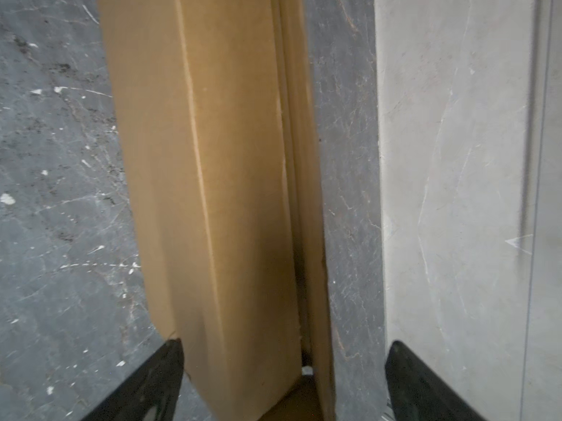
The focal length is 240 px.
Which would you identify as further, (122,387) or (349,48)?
(349,48)

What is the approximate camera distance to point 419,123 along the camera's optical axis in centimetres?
45.1

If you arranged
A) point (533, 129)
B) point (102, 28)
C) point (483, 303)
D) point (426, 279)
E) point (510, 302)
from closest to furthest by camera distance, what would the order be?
1. point (102, 28)
2. point (533, 129)
3. point (510, 302)
4. point (483, 303)
5. point (426, 279)

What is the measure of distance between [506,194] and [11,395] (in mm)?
617

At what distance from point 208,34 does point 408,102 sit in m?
0.479

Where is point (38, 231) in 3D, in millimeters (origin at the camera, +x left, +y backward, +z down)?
(185, -193, 15)

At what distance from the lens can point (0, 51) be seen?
17.5 cm

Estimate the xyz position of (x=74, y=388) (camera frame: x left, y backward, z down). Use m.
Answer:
(0.176, -0.214, 0.142)

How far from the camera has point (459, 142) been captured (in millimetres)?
412

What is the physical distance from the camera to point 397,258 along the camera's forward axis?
0.534m

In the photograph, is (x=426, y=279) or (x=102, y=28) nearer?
(x=102, y=28)

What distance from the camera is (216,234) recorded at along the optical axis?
9.4cm

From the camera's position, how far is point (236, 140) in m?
0.093

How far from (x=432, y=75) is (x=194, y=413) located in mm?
587

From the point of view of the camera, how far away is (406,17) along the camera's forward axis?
1.413 feet

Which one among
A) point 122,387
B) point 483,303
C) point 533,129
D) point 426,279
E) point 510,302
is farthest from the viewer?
point 426,279

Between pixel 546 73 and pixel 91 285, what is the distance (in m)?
0.589

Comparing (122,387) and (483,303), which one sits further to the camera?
(483,303)

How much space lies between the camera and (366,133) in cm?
44.6

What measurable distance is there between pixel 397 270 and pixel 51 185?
57.7cm

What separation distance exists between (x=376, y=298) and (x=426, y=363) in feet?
0.604

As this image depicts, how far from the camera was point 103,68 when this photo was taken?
0.208 m

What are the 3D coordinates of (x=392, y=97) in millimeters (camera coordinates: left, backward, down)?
(-220, -476, -207)
